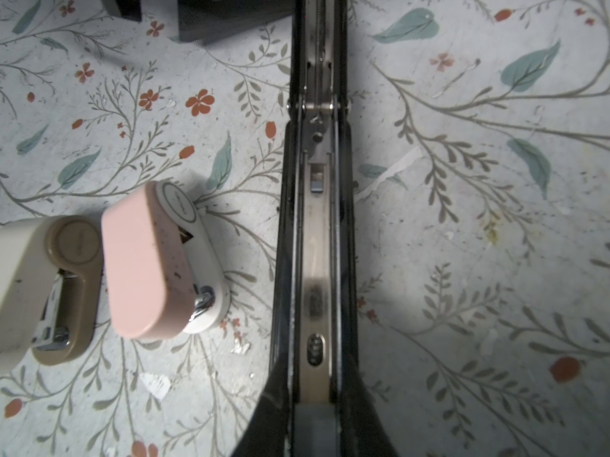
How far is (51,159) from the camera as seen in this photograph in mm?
166

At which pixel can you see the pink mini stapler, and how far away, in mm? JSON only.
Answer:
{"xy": [149, 265], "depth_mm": 94}

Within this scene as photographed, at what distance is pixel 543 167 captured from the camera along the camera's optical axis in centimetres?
10.7

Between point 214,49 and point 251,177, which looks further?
point 214,49

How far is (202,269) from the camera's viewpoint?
12.0 cm

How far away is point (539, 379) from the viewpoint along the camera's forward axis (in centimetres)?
9.4

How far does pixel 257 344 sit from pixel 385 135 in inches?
4.35

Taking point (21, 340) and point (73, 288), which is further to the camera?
point (73, 288)

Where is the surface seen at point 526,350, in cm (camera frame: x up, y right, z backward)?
(-4.4, 8.5, -9.6)

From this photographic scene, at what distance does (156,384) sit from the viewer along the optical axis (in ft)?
0.41

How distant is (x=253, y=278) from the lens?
0.409 feet

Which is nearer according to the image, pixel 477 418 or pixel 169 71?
pixel 477 418

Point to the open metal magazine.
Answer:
[316, 257]

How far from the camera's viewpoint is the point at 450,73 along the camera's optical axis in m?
0.12

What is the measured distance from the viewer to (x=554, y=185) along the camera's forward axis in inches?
4.11

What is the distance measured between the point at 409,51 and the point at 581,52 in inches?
3.02

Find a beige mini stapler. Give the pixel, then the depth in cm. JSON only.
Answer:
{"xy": [22, 288], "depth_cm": 11.1}

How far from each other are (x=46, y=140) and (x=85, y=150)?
34 mm

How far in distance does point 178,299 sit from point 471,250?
11.7cm

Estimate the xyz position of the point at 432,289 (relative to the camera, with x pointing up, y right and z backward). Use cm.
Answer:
(-2.4, 5.4, -10.7)
